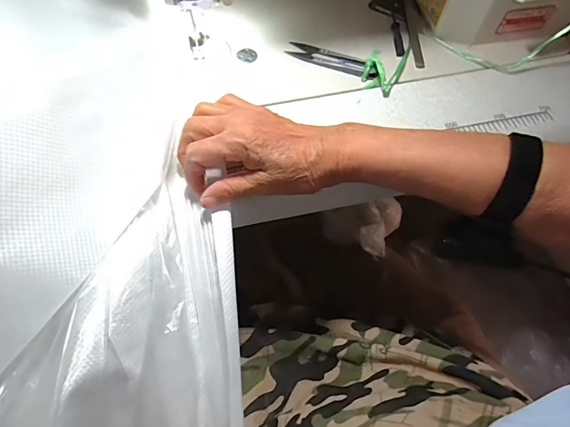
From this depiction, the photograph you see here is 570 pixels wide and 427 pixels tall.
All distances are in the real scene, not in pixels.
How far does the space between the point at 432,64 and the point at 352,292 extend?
0.321 metres

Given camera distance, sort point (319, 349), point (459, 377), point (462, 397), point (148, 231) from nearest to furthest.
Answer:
1. point (148, 231)
2. point (462, 397)
3. point (459, 377)
4. point (319, 349)

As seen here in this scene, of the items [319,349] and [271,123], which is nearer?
[271,123]

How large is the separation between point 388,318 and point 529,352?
40.6 cm

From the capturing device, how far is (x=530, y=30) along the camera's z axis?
399 millimetres

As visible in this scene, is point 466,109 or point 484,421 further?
point 466,109

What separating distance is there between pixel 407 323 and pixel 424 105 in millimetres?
258

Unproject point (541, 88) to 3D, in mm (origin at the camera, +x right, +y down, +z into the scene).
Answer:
(255, -124, 383)

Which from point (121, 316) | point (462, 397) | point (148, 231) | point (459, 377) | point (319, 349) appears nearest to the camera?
point (121, 316)

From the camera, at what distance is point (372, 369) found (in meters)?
0.407

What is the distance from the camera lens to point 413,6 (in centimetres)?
43.3

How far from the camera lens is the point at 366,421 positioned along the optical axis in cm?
32.0

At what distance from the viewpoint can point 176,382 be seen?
266 millimetres

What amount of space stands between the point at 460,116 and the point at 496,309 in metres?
0.504

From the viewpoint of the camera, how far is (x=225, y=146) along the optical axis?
0.290 m

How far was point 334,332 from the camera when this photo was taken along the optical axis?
45.3 cm

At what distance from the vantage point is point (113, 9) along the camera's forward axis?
319 mm

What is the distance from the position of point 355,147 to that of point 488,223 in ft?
0.388

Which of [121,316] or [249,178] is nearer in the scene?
[121,316]

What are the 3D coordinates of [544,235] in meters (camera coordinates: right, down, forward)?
(0.198, 0.017, 0.294)

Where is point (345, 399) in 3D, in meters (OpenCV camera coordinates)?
(0.056, 0.173, 0.359)

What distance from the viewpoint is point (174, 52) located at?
35.3 cm

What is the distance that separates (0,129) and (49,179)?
3.8cm
